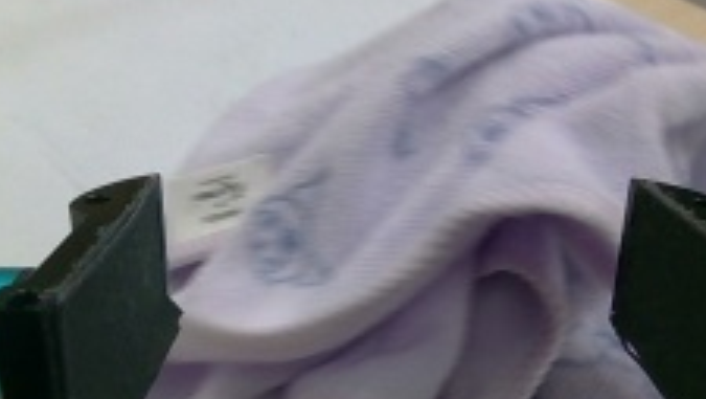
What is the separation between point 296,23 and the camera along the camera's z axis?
32.7 cm

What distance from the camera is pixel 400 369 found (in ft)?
0.371

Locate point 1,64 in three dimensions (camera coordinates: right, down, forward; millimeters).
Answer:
(-140, -54, 264)

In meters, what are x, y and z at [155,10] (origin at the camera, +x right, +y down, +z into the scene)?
(-0.092, -0.088, 0.312)

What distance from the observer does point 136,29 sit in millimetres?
298

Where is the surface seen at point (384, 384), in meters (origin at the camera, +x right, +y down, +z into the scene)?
(0.005, 0.030, 0.113)

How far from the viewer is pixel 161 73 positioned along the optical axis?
278 mm

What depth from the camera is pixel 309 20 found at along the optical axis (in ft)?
1.084

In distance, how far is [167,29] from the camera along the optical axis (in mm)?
303

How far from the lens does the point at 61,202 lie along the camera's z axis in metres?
0.218

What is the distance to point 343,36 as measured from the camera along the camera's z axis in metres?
0.324

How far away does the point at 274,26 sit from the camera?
1.049 feet

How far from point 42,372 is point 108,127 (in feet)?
0.649
